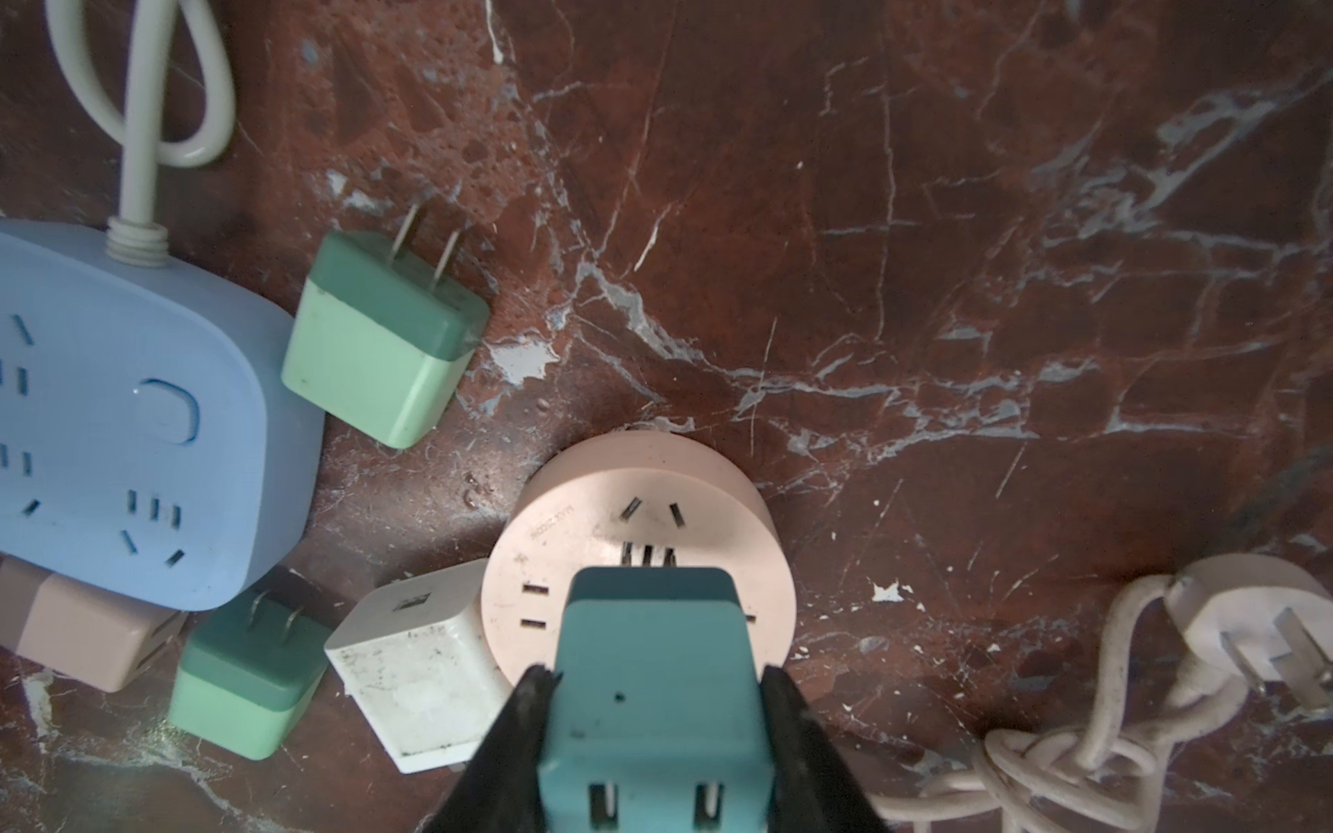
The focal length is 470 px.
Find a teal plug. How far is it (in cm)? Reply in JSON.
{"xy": [653, 693], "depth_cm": 8.5}
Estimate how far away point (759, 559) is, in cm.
14.3
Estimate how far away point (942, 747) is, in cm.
20.4
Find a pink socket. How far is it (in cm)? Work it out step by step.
Pixel: (570, 519)
Opposite edges: (488, 560), (781, 545)
Size in the image = √((781 - 488)² + (560 - 545)²) = 293 px
Physical size ≈ 8.9 cm
Distance = focal length · physical size / size in the image = 470 · 8.9 / 293 = 14.3 cm
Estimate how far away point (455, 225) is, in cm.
14.2
